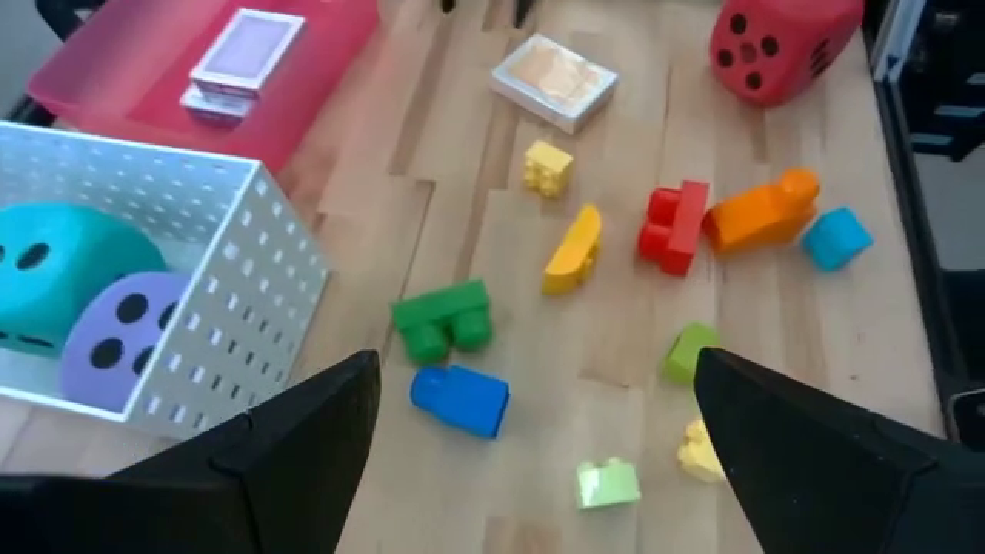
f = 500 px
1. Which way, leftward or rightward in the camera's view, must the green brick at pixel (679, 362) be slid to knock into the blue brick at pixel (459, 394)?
leftward
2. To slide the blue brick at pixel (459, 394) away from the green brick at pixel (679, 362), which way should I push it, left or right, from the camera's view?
left
